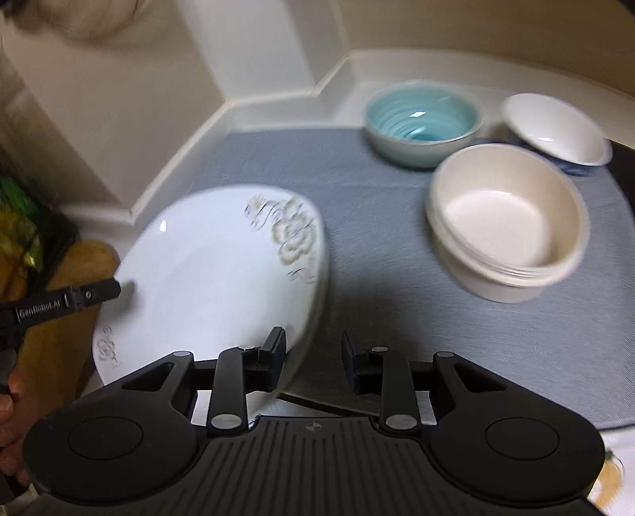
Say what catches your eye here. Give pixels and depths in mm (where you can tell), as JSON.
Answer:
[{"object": "grey mat", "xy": [357, 206], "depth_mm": 272}, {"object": "white floral plate", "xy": [222, 270]}]

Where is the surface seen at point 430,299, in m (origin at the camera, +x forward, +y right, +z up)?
(0.205, 0.089, -0.022)

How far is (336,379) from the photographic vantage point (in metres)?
0.20

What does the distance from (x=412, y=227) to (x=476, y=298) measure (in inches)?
3.24

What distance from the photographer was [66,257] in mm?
420

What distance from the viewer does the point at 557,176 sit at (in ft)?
0.54

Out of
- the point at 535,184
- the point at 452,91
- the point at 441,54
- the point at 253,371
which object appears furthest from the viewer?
the point at 441,54

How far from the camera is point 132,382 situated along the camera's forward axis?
6.8cm

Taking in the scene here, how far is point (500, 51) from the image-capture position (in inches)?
11.05

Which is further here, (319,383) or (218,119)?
(218,119)

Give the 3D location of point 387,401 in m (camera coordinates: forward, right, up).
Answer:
(0.066, 0.019, -0.032)

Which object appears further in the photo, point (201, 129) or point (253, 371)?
point (201, 129)

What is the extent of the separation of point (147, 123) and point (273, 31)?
18.2cm

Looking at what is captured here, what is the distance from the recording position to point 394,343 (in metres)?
0.20

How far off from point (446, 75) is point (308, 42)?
0.22 m

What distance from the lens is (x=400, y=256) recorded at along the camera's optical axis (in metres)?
0.23

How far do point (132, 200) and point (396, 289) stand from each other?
293mm

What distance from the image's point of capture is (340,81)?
1.158ft
